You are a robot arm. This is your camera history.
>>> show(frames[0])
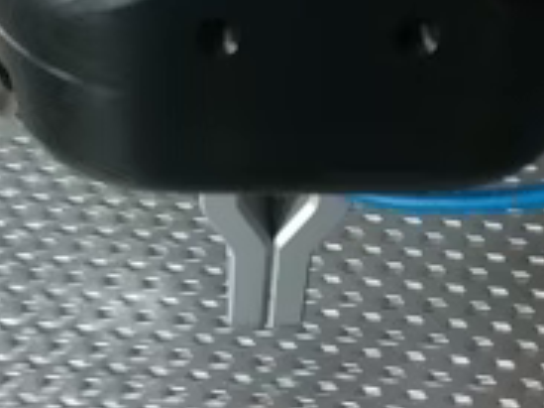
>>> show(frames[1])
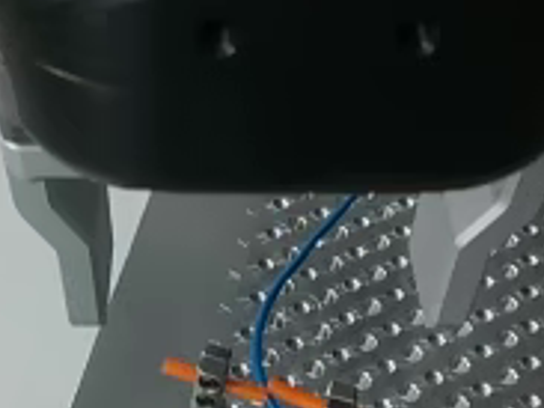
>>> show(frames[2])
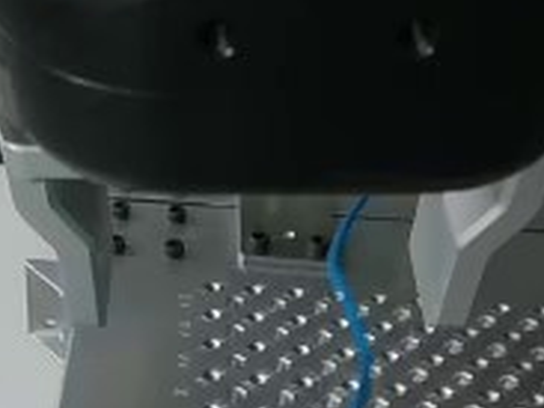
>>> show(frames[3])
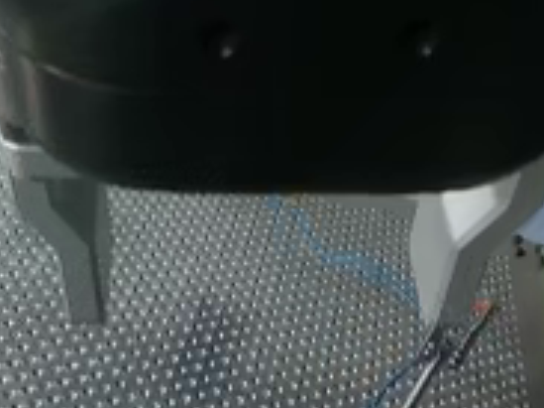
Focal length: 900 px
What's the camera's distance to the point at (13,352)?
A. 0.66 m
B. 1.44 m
A.
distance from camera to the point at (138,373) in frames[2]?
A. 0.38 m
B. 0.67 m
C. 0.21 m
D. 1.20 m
A.
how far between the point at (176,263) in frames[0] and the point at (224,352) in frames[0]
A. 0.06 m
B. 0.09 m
A.
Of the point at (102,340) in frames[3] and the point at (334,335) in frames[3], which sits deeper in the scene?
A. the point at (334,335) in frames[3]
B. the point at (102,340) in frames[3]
A.
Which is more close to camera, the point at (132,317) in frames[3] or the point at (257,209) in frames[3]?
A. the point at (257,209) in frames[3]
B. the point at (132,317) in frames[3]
B.
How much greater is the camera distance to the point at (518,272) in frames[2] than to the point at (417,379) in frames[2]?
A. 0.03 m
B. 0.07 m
B.
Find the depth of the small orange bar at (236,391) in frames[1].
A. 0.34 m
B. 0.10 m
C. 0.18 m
C.
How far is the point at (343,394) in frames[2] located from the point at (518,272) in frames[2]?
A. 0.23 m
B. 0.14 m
B.
